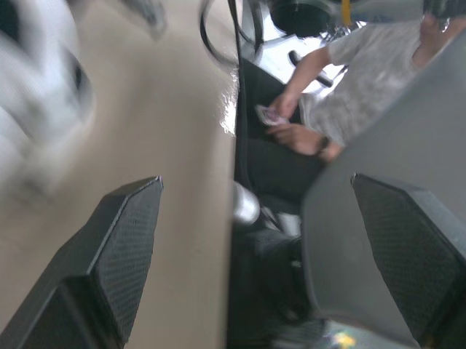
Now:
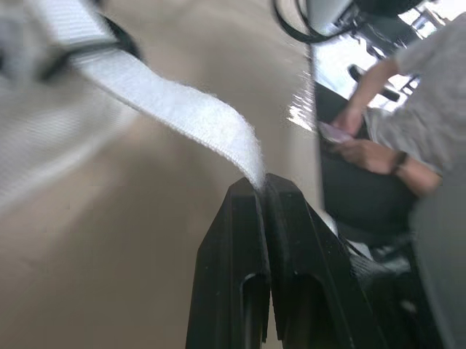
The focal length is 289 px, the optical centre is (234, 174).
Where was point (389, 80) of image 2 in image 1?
[324, 69]
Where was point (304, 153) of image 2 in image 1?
[223, 150]
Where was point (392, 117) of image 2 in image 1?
[323, 103]
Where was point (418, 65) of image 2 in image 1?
[346, 58]
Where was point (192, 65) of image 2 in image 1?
[132, 74]
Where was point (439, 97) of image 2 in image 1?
[360, 89]
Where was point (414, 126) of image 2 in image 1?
[339, 113]
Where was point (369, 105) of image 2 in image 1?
[304, 91]
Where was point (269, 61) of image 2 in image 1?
[201, 66]
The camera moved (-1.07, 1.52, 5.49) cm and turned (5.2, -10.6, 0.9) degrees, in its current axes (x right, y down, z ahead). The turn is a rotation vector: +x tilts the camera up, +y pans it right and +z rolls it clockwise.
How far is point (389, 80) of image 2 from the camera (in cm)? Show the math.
Match in image 1: (324, 69)
Lens distortion: small
Without the rotation = (324, 69) rotated by (-5.2, 10.6, -0.9) degrees = (382, 89)
Parallax in y = 89 - 80 = 9 px, too small to triangulate
Depth by eye: about 101.2 cm
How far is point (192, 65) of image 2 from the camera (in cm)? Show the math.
Match in image 1: (132, 74)
Lens distortion: small
Without the rotation = (132, 74) rotated by (-5.2, 10.6, -0.9) degrees = (190, 107)
Parallax in y = 107 - 65 = 42 px
Pixels from centre = 107 - 174 = -67 px
Depth = (focal length * move down - pixels from centre * move ahead) / parallax = (289 * 1.52 - (-67) * 5.49) / 42 = (439.28 - (-367.83)) / 42 = 807.11 / 42 = 19.2 cm
